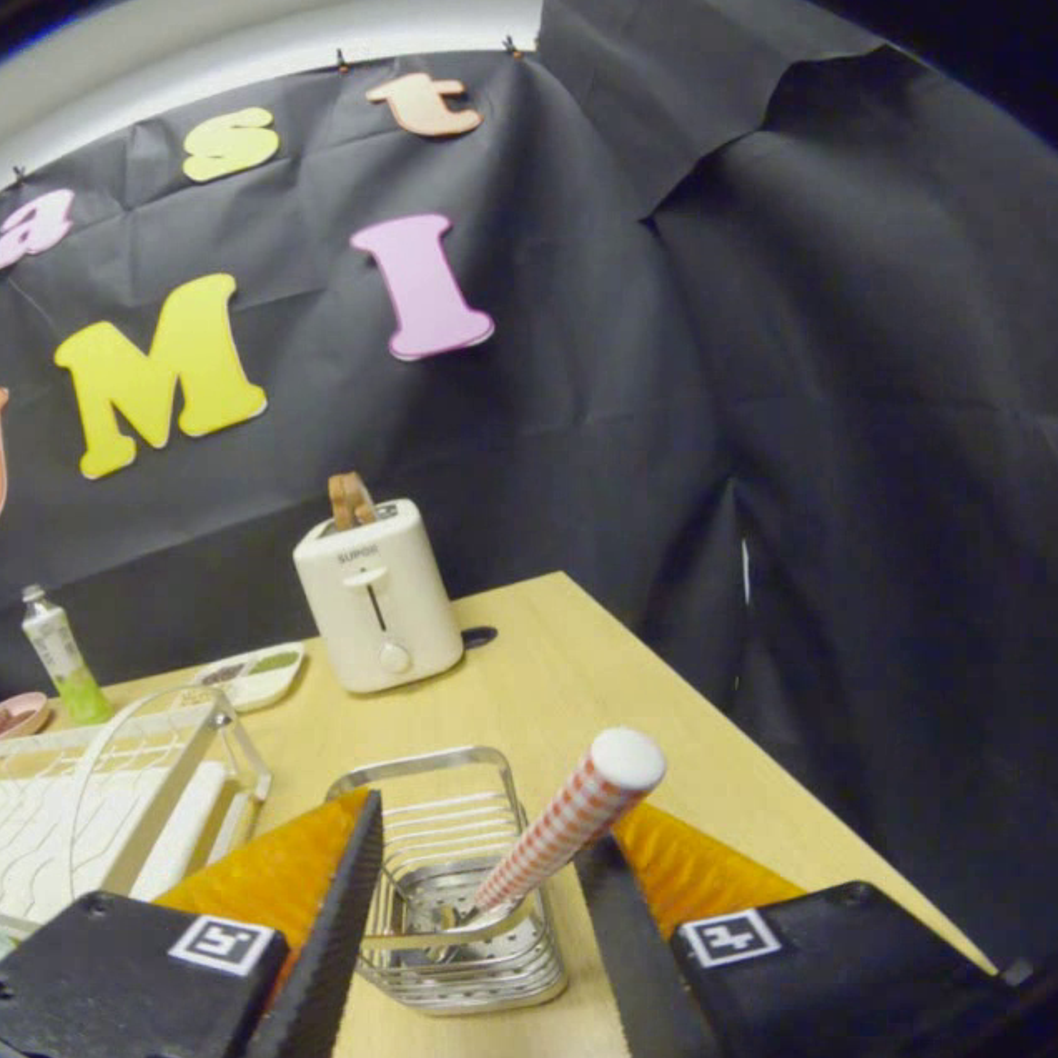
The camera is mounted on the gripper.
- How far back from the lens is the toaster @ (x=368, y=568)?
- 447 millimetres
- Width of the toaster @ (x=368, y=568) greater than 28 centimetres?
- no
